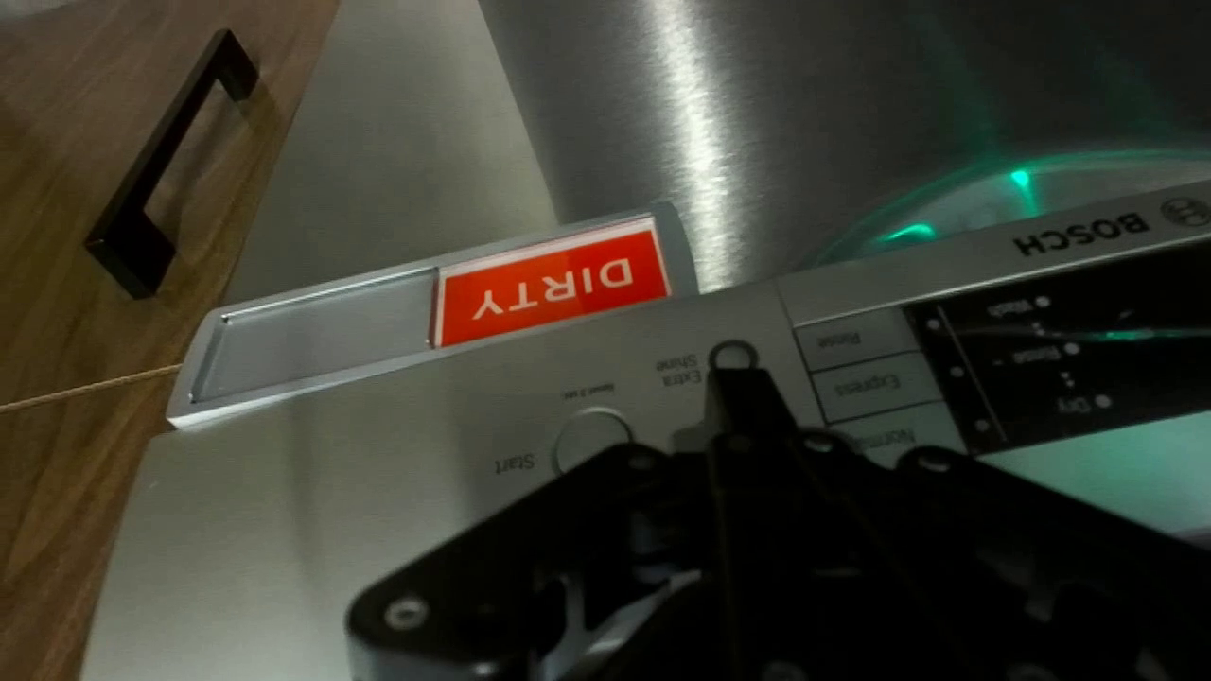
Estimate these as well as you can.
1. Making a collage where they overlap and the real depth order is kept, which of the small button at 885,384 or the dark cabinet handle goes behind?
the dark cabinet handle
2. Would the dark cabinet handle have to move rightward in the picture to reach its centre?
yes
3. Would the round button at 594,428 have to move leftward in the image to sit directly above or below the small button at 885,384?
no
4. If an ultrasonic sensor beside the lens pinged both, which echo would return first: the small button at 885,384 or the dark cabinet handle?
the small button
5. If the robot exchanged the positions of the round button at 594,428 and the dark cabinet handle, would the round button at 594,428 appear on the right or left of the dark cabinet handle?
left
